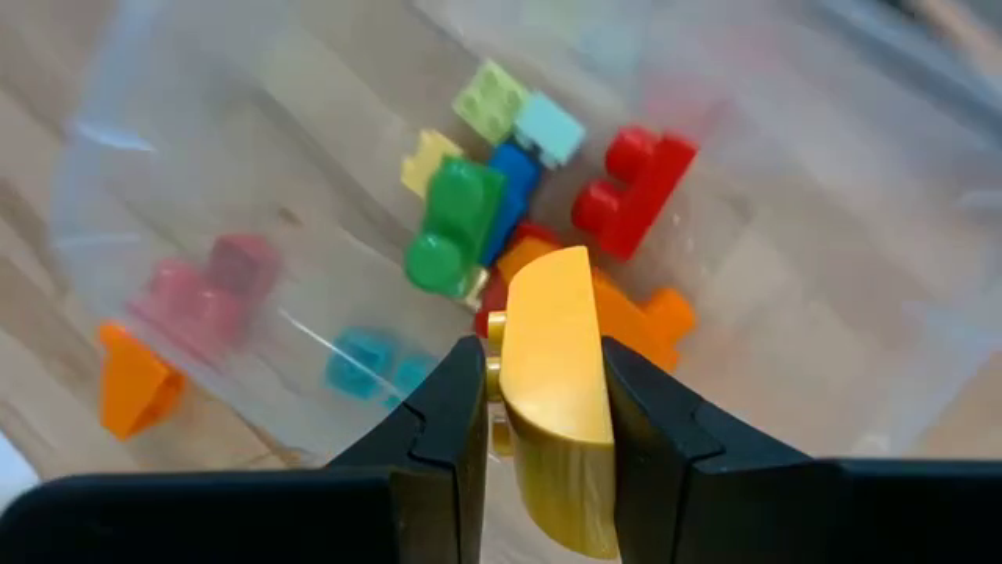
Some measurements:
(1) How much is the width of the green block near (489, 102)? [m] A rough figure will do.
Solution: 0.03 m, roughly.
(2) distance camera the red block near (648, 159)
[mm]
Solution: The red block near (648, 159) sits about 245 mm away.
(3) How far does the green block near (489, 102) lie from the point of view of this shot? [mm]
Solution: About 261 mm from the camera.
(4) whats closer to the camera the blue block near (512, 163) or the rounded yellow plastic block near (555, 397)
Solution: The rounded yellow plastic block is nearer.
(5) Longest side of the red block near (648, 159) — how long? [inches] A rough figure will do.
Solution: Roughly 2 in at its longest.
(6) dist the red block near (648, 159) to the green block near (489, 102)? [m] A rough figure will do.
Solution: It comes to 0.09 m.
